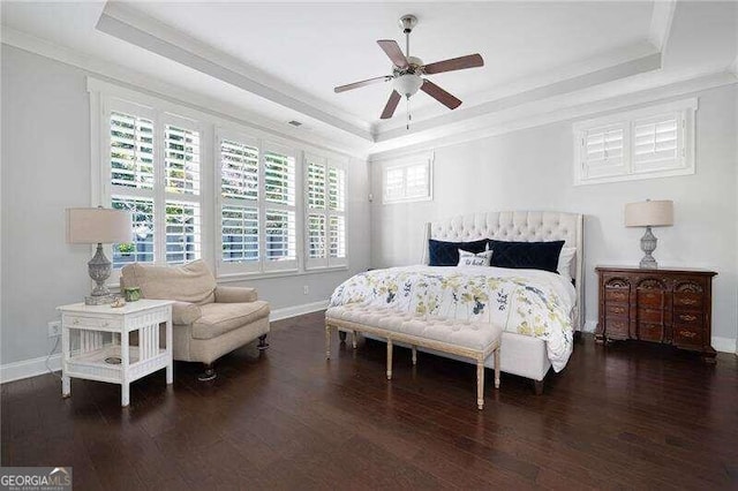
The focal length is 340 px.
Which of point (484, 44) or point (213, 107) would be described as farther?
point (213, 107)

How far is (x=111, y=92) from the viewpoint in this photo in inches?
132

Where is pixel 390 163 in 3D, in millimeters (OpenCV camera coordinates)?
(397, -1534, 6375)

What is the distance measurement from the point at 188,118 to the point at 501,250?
4069mm

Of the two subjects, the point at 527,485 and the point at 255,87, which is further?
the point at 255,87

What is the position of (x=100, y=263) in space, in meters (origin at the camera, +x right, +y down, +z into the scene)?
(-2.19, 0.15, 2.80)

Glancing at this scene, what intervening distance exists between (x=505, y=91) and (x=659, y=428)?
391 centimetres

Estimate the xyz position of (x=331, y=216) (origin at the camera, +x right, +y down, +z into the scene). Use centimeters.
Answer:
(-64, -50, 584)

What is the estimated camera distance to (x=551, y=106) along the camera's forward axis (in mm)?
4344

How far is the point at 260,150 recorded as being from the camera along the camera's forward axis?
4750 millimetres

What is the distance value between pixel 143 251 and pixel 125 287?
0.68 metres

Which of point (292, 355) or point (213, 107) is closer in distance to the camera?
point (292, 355)

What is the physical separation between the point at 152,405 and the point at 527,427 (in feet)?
8.32

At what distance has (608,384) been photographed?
108 inches

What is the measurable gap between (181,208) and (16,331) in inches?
69.3

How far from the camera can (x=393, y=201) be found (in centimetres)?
633

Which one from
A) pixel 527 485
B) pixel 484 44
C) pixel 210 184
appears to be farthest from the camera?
pixel 210 184

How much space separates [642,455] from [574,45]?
362 cm

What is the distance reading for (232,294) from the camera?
3.74m

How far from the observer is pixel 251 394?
103 inches

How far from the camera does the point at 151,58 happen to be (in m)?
3.21

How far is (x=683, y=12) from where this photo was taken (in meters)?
2.54

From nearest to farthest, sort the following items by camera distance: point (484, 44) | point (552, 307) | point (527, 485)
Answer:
point (527, 485) < point (552, 307) < point (484, 44)
